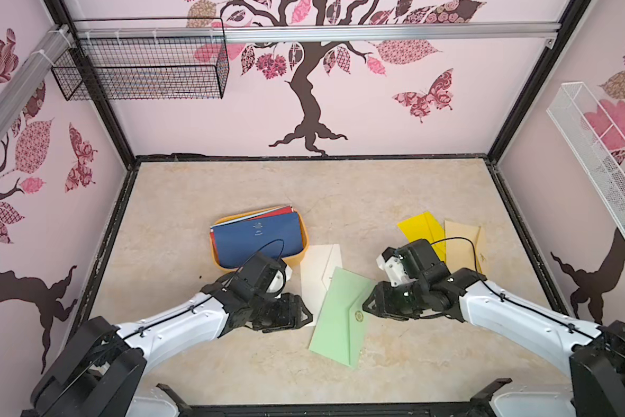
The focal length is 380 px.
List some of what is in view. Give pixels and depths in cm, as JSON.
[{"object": "black wire basket", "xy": [83, 72], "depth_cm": 100.0}, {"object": "white wire shelf", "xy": [613, 175], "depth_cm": 82.1}]
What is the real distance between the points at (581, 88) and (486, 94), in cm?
25.2
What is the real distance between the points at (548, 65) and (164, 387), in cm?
115.7
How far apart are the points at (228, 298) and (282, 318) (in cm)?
16.4
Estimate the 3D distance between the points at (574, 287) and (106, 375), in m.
1.030
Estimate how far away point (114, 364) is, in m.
0.432
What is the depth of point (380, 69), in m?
1.058
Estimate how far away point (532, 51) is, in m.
1.016
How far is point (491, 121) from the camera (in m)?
1.185
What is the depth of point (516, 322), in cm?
52.6
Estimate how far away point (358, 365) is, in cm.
83.2
